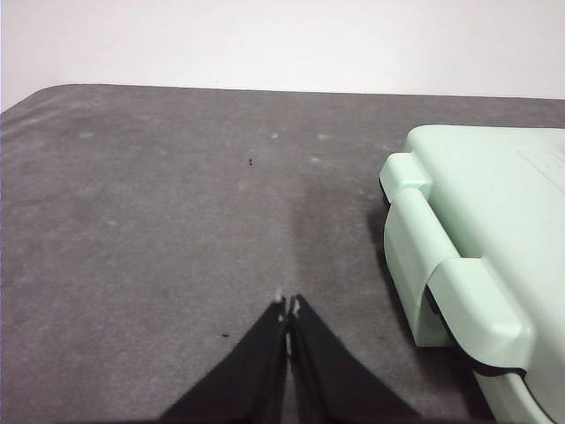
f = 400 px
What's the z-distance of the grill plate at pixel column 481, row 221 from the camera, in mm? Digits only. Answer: 219
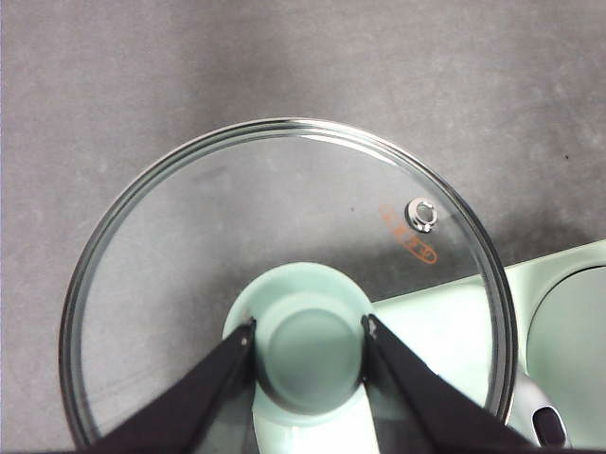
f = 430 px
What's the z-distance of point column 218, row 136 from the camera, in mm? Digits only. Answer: 161
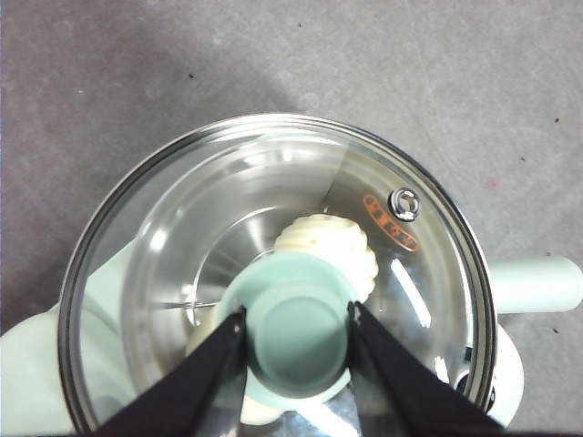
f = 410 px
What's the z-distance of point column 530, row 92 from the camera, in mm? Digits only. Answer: 378
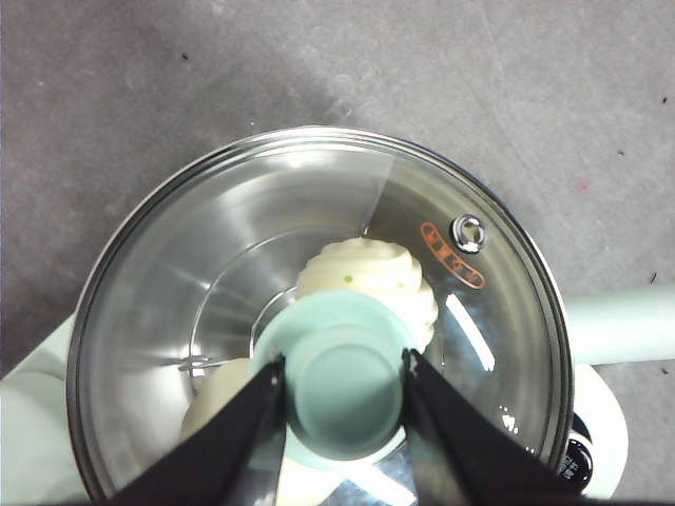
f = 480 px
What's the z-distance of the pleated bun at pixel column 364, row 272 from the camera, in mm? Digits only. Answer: 174
